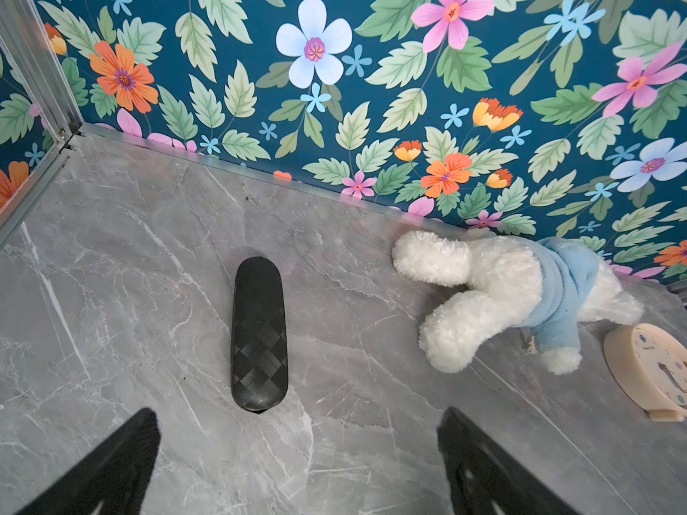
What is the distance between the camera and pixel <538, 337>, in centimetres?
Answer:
41.3 centimetres
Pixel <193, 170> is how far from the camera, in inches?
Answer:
16.5 inches
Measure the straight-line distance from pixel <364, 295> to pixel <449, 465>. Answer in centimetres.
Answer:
32.4 centimetres
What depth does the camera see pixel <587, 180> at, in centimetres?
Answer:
49.0 centimetres
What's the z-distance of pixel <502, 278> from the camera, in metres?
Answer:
0.392 metres
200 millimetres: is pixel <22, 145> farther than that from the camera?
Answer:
Yes
